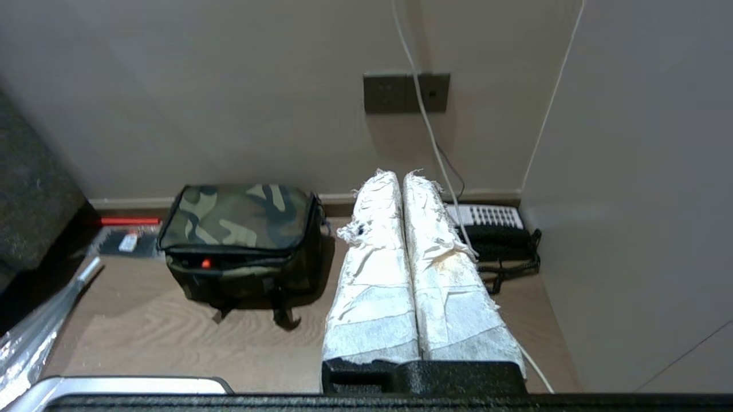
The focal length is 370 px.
Query: How far do you reckon the spot at pixel x=324, y=33 is from the spot at pixel x=349, y=35, in mm? Reply in plain English.
Result: Estimated: 45 mm.
Query: How much distance lies between the spot at pixel x=533, y=46 and the spot at pixel x=588, y=351, point to point, in mm? Reply in plain English.
Result: That's roughly 580 mm.
Query: Say the depth of the spot at pixel x=600, y=67. (in mm) Reply in plain English.
Result: The camera is 607 mm from the spot at pixel x=600, y=67.
Query: What depth does the camera see the spot at pixel x=588, y=351 at, in mm? Reply in plain English.
Result: Estimated at 672 mm.
Query: whats closer to the camera the spot at pixel x=349, y=35 or the spot at pixel x=659, y=233
Reply in plain English.
Result: The spot at pixel x=659, y=233 is nearer.
